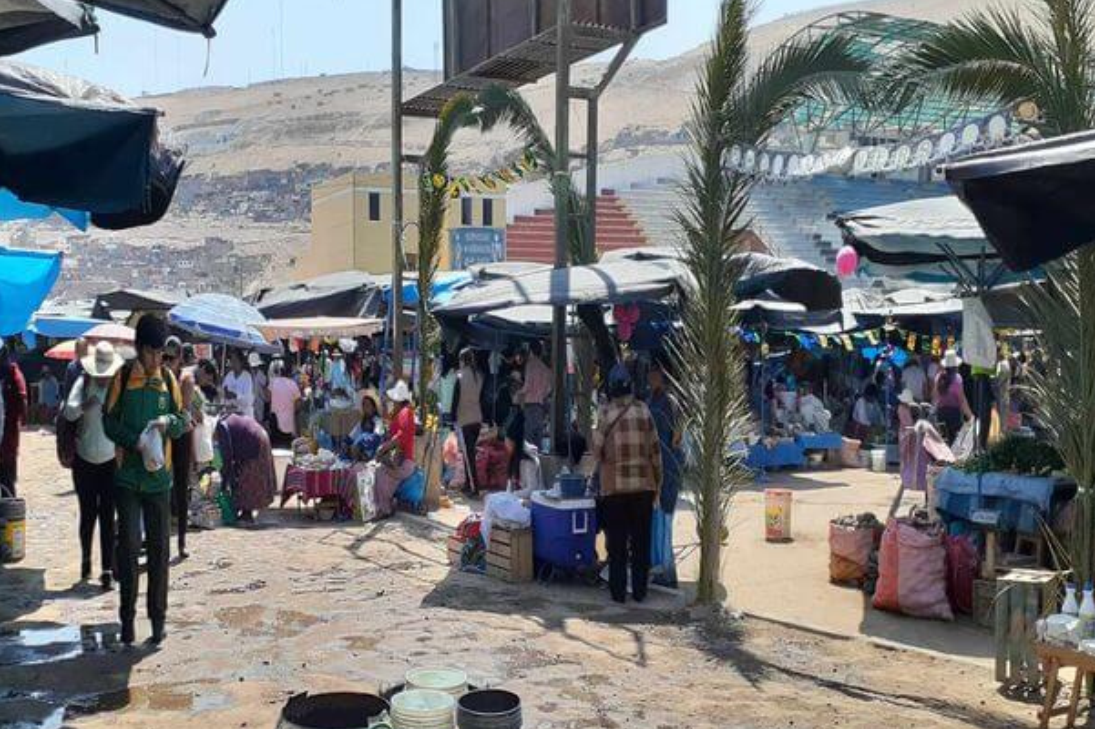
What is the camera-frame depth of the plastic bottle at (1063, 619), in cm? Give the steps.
Opposite edges: (1067, 585), (1067, 643)
True size across the view: about 28.6 cm
Size in pixels = 643 - 585 = 58 px
Focal length: about 1110 px
Depth = focal length * true size / size in pixels = 1110 * 28.6 / 58 = 547.3 cm
